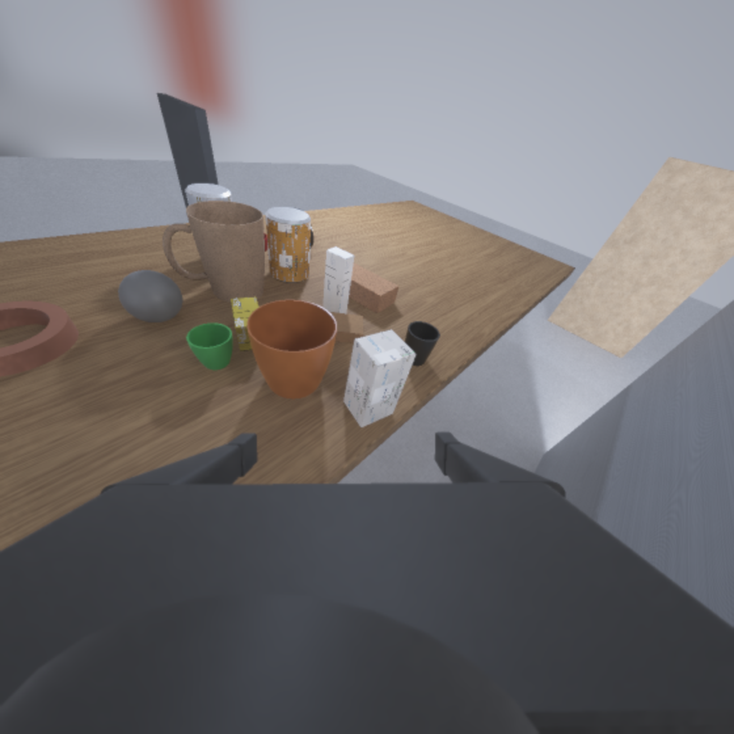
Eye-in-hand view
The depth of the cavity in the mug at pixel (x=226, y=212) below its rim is 0.114 m.
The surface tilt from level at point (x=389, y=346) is 0°.
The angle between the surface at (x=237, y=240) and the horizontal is 88°.
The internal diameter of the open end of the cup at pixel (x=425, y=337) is 0.041 m.
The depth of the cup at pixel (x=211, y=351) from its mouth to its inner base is 0.040 m.
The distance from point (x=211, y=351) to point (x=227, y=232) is 0.169 m.
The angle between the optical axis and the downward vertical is 47°.
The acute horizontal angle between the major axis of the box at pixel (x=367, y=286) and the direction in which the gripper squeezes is 39°.
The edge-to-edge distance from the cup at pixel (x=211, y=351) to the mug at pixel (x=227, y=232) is 0.108 m.
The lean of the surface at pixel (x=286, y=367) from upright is 5°.
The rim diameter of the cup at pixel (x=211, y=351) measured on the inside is 0.043 m.
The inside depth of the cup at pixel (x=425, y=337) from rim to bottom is 0.045 m.
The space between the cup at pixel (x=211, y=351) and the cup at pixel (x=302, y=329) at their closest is 0.035 m.
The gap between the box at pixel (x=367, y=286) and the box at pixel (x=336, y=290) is 0.047 m.
